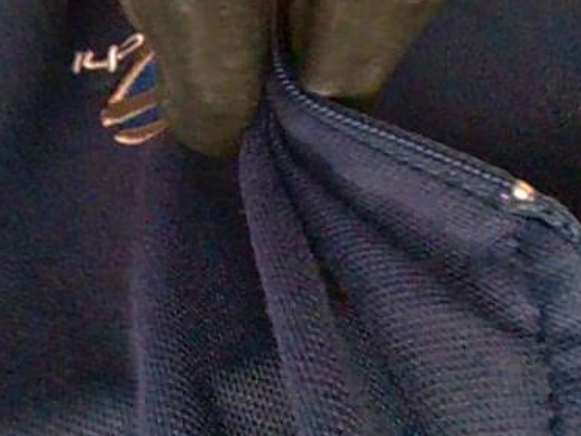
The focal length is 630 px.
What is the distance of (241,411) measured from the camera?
73 mm

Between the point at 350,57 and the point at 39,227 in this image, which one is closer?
the point at 350,57

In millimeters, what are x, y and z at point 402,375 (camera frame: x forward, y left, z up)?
(68, -12, -16)

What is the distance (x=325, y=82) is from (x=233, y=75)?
11 millimetres

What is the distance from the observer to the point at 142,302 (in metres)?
0.083

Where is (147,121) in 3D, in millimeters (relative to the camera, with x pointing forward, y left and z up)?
(100, 23, 16)

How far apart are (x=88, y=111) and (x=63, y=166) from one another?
1.1cm

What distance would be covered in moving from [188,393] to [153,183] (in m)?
0.031

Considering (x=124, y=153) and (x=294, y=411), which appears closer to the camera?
(x=294, y=411)

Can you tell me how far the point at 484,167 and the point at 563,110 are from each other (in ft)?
0.104

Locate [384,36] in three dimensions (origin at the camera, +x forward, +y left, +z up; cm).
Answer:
(6.5, -1.0, 1.9)

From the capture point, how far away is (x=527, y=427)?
0.209ft

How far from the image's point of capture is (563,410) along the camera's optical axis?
0.210 ft

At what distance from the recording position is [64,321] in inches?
3.45

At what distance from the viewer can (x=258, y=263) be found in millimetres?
78

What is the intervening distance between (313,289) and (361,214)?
1.0cm

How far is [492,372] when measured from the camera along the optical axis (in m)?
0.066

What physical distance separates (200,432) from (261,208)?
27 mm

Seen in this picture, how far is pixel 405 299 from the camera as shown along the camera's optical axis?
0.071m

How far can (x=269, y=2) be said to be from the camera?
0.200 feet
